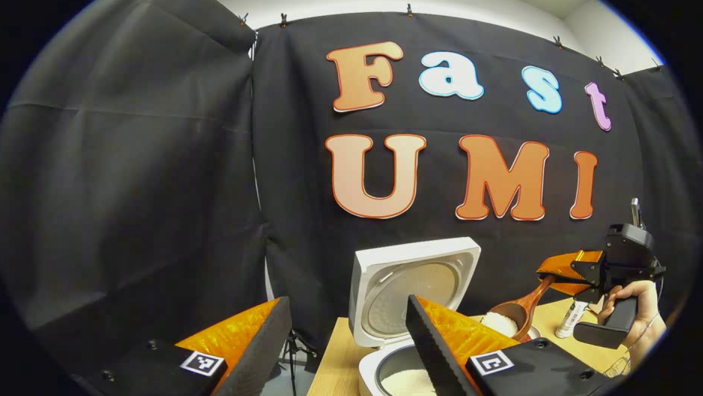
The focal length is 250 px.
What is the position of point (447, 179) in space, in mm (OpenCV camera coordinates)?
(300, -66, 707)

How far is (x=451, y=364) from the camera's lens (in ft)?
0.224

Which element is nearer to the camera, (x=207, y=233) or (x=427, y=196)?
(x=207, y=233)

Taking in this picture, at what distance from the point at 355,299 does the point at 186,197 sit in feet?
1.622

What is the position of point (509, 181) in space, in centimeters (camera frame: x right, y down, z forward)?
(51.7, -6.4, 66.1)

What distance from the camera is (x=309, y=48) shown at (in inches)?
29.59

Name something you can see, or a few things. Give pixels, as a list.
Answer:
- white rice cooker (408, 388)
- wooden spoon (515, 312)

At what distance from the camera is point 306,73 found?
765 millimetres

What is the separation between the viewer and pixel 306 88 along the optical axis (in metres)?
0.779

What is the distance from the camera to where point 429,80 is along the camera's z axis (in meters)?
0.685

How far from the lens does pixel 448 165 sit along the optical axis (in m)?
0.702

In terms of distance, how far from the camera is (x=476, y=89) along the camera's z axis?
2.163 ft

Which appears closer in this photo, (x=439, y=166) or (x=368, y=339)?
(x=368, y=339)

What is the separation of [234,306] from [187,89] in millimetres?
747

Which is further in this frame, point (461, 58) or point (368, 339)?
point (461, 58)

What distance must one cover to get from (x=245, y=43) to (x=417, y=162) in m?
0.880

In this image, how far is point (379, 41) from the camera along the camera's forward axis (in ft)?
2.314

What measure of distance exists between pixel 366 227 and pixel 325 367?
19.96 inches
